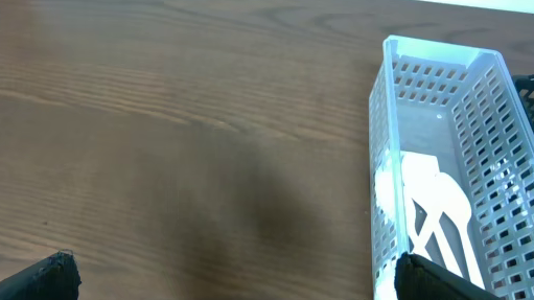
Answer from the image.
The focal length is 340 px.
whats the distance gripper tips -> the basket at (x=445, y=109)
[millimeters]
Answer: 449 mm
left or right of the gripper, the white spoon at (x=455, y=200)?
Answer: right
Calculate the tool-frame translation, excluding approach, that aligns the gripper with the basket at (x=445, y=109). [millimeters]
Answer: right: 275 mm and down: 70 mm
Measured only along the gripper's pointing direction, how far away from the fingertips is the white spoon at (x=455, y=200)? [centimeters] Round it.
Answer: 24 cm
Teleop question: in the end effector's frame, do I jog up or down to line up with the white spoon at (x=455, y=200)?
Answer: down
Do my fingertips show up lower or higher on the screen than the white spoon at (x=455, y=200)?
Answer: lower
